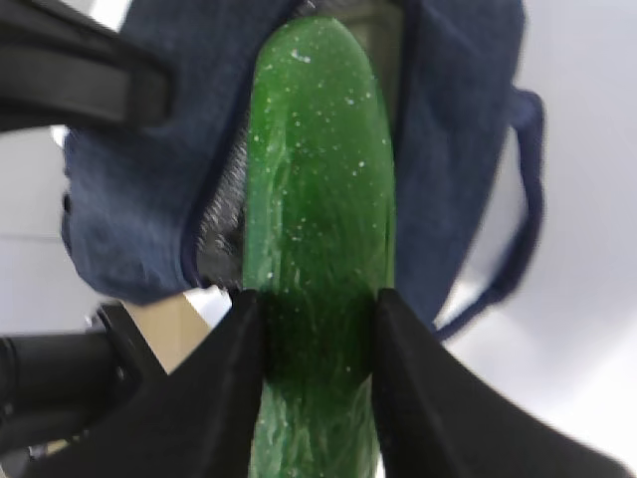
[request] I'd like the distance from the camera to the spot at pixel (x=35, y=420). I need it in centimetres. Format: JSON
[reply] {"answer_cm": 38.1}
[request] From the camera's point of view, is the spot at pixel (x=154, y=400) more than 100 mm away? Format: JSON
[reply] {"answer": false}
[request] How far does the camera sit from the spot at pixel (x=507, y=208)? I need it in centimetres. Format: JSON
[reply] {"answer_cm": 29.5}
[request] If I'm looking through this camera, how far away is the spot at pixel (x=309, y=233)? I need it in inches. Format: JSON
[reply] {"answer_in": 4.3}
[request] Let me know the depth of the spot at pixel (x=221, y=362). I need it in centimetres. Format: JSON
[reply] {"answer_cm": 8.4}
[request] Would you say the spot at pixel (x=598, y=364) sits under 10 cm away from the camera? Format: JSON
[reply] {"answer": false}
